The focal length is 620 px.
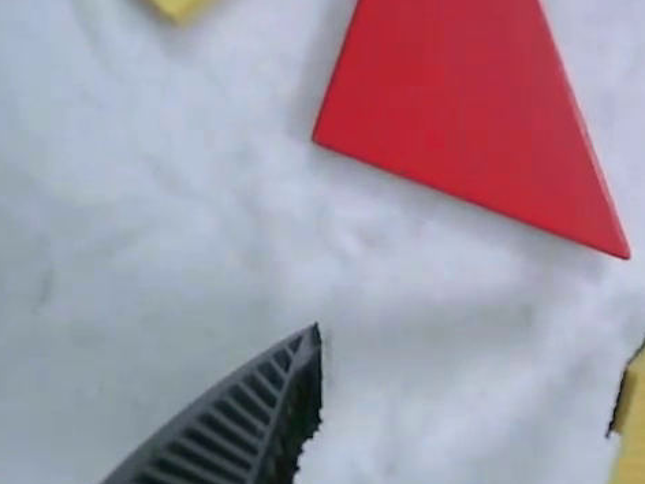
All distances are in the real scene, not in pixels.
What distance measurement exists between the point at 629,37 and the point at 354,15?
55 millimetres

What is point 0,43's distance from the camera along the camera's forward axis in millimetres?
131

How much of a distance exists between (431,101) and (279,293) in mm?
54

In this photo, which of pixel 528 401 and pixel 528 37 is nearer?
pixel 528 37

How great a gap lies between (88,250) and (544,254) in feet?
0.330

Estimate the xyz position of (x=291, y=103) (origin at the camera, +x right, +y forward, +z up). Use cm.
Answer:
(-0.6, 12.8, 2.9)

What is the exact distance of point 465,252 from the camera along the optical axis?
13.3cm

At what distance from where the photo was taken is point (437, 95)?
0.117m

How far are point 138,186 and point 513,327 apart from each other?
8.8 centimetres

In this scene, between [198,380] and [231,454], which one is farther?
[198,380]

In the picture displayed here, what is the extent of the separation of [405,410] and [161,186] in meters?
0.075

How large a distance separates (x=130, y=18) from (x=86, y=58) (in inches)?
0.49

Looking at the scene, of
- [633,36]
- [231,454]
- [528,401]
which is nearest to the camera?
[231,454]

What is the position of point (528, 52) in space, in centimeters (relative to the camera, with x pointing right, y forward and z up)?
(3.8, 11.3, 3.5)

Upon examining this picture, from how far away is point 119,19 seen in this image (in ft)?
0.418

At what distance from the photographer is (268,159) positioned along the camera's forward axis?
0.432 feet

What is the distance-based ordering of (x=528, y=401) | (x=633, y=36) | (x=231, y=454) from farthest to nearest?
(x=528, y=401) → (x=633, y=36) → (x=231, y=454)

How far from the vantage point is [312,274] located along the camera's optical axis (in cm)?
13.7

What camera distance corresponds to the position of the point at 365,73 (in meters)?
0.117

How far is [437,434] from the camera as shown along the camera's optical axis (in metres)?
0.145

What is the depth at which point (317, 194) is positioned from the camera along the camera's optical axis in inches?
5.23

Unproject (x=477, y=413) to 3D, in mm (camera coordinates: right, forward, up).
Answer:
(36, 142, -40)

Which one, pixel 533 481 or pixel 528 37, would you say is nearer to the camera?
pixel 528 37
